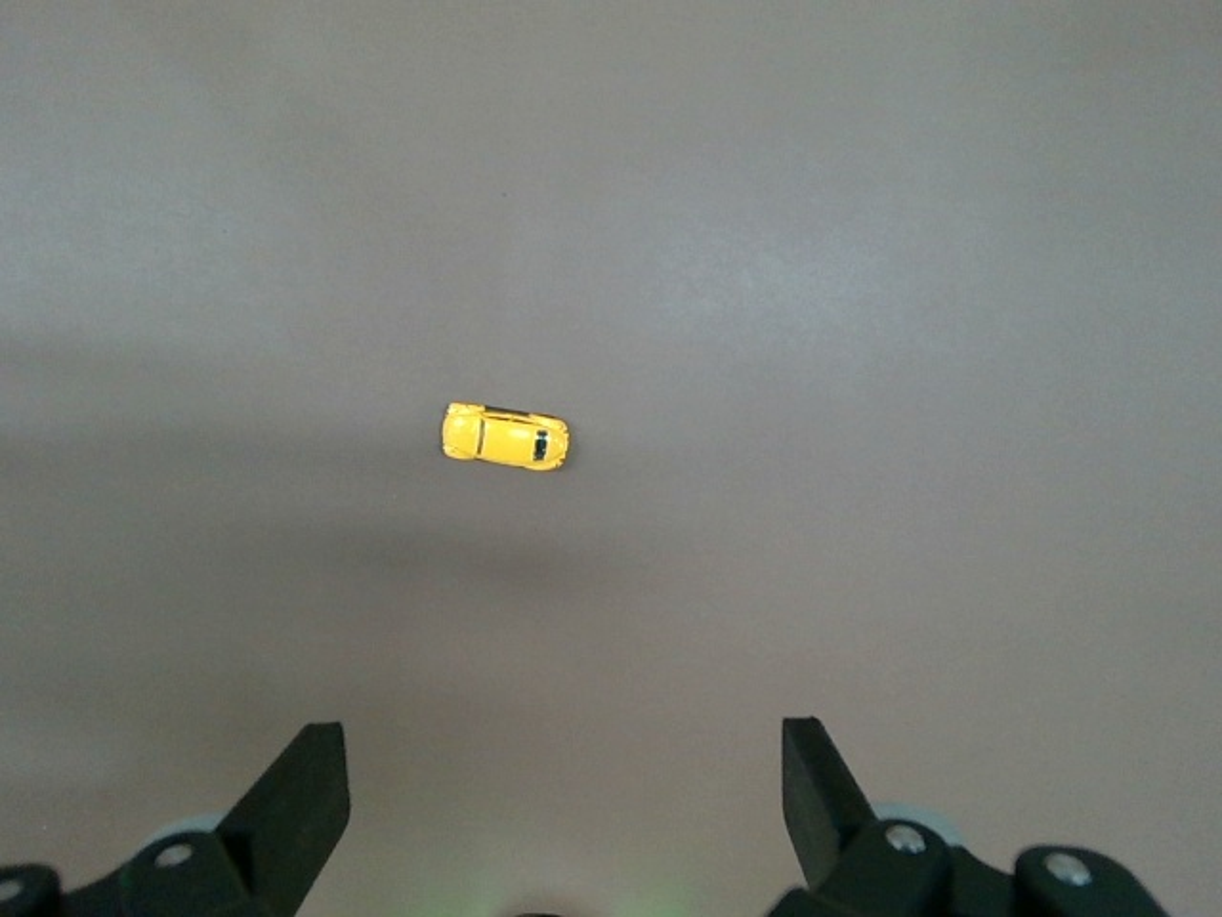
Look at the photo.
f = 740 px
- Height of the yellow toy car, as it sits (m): 0.04
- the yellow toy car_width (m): 0.04
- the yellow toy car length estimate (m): 0.11
